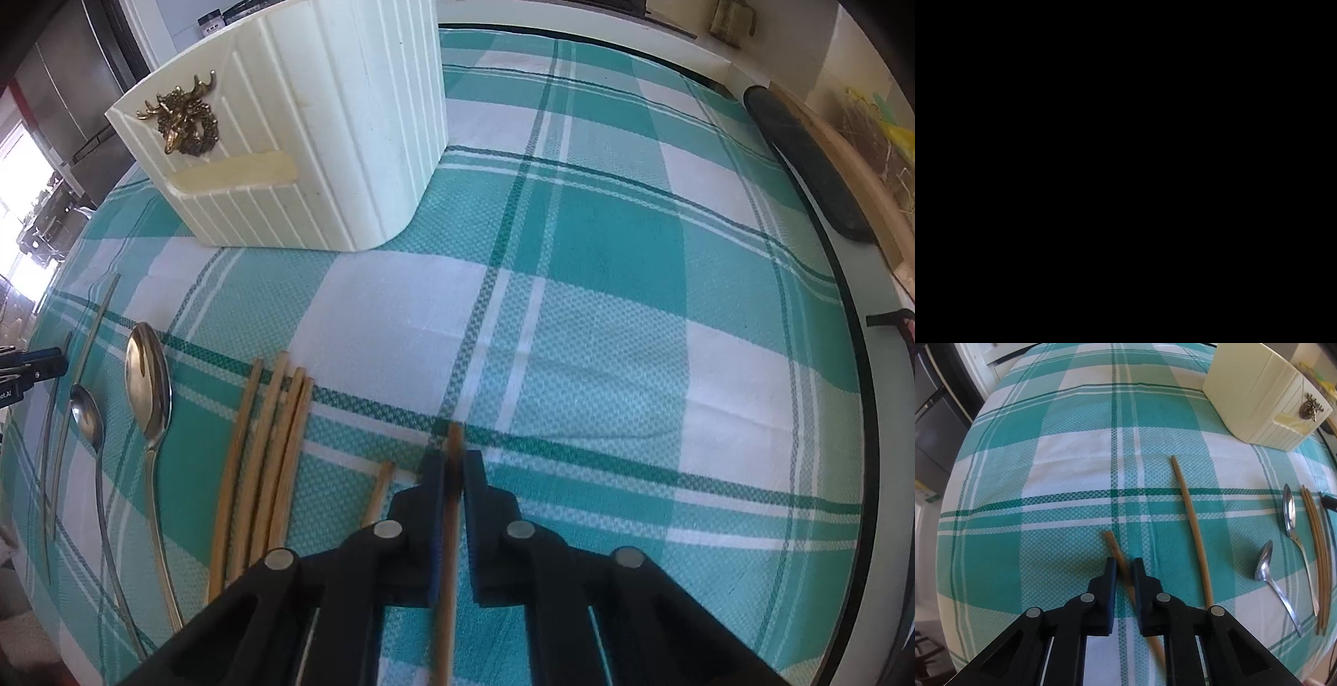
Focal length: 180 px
Going straight from the table at 1073,473 to the checked cloth at 1056,467 covers 0.019 meters.
The picture puts the table at 1073,473 at a depth of 0.144 meters.
Pixel 1013,603 and pixel 1007,457 sit about 0.145 meters from each other.
